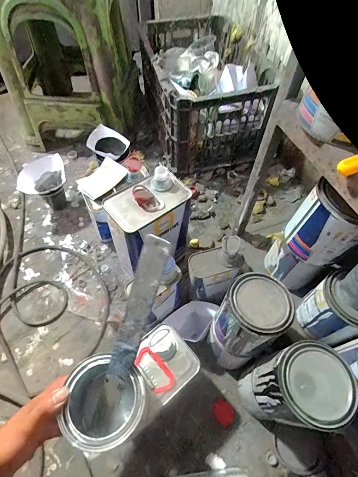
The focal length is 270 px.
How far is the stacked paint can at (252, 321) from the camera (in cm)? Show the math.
Edge pixels: (211, 346), (286, 287)
Physical size: about 16.8 cm
Size in pixels = sqrt((286 - 211)^2 + (346 - 287)^2) = 95 px
Distance from the camera = focal length * physical size / size in pixels = 270 * 16.8 / 95 = 47.7 cm
